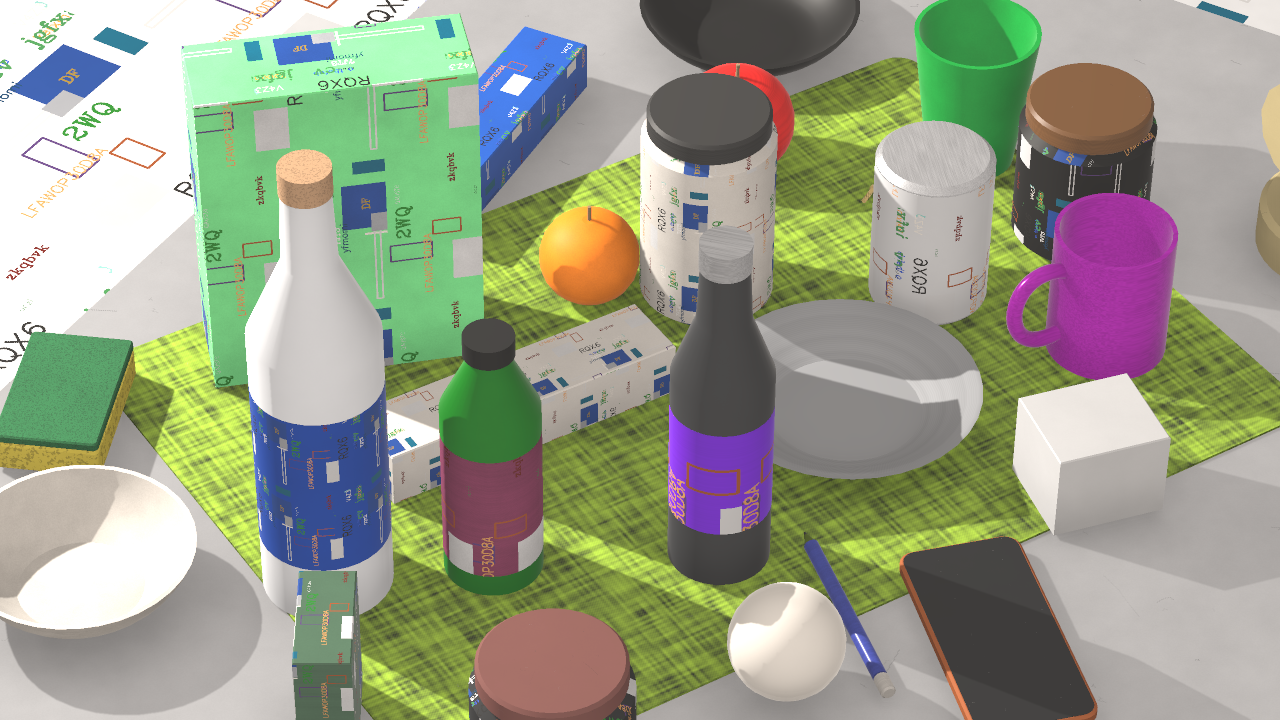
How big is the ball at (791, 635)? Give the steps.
Actual size: about 6.6 cm
Edge pixels: (744, 683), (828, 599)
Size in the image = sqrt((828 - 744)^2 + (683 - 599)^2) = 119 px
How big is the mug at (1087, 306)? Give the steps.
Actual size: about 11.3 cm
Edge pixels: (1080, 375), (1101, 193)
Size in the image = sqrt((1101 - 1080)^2 + (375 - 193)^2) = 183 px
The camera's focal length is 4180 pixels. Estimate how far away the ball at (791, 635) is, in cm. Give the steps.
Distance from the camera = focal length * actual size / size in the image = 4180 * 6.6 / 119 = 231.8 cm
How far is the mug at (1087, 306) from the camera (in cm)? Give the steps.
Distance from the camera = focal length * actual size / size in the image = 4180 * 11.3 / 183 = 258.1 cm
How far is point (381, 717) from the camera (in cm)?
234.1
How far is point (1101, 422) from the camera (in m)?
2.45
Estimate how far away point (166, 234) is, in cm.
387.7
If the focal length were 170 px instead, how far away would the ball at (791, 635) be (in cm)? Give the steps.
Distance from the camera = focal length * actual size / size in the image = 170 * 6.6 / 119 = 9.4 cm
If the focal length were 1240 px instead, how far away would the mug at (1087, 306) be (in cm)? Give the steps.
Distance from the camera = focal length * actual size / size in the image = 1240 * 11.3 / 183 = 76.6 cm
